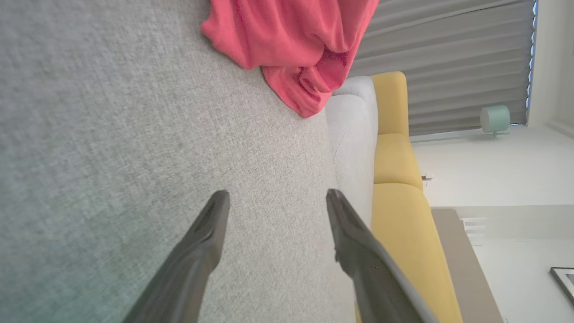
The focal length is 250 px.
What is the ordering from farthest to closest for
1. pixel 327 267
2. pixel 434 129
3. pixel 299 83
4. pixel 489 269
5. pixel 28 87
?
pixel 434 129, pixel 489 269, pixel 327 267, pixel 299 83, pixel 28 87

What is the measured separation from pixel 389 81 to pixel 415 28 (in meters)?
1.025

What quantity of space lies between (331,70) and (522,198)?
2274 millimetres

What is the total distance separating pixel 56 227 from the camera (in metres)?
0.069

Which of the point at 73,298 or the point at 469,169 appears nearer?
the point at 73,298

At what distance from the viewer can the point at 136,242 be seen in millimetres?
90

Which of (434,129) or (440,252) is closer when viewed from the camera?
(440,252)

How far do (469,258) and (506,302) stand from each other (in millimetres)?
355

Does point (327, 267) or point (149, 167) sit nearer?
point (149, 167)

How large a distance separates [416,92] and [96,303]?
3836 millimetres

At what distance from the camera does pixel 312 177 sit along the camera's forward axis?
10.45 inches

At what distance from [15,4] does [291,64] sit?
13.0 centimetres

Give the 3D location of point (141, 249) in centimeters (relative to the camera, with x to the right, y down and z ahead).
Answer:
(-5.6, 3.4, 9.2)

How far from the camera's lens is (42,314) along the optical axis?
6.3 centimetres

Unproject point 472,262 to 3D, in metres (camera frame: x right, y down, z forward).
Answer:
(0.993, 0.541, 1.314)

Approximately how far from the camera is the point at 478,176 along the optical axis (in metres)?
2.179

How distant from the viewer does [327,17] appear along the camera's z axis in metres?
0.153

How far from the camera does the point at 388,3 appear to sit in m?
3.075

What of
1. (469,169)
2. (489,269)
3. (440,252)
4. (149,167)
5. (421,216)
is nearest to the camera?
(149,167)

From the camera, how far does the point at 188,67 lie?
0.119 m

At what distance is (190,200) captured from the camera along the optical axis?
114 millimetres

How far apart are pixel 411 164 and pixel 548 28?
97.16 inches

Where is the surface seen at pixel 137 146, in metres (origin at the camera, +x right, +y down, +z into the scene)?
(-0.058, -0.006, 0.094)
